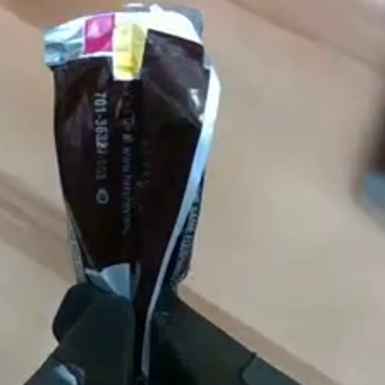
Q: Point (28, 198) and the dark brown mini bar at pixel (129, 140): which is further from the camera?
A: point (28, 198)
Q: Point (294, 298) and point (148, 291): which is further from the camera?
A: point (294, 298)
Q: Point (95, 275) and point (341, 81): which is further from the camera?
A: point (341, 81)
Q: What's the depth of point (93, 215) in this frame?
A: 9.4 cm
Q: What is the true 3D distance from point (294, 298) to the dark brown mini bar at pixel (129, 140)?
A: 10.4 cm
